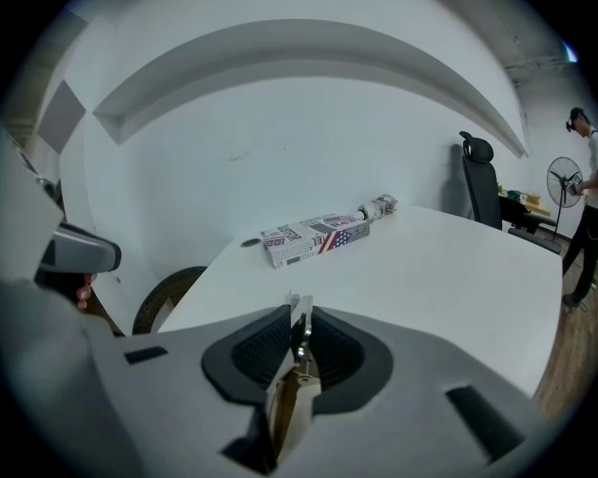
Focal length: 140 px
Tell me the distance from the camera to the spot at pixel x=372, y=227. About 39.7 cm.
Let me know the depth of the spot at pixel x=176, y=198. About 45.1 cm.
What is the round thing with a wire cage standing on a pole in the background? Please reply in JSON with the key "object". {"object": "standing fan"}
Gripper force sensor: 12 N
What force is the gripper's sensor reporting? 12 N
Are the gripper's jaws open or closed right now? They look closed
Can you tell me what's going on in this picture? A gripper's wide-angle camera looks out over a white table holding a printed box and a small bottle-like item, with an office chair, a standing fan and a person off to the right.
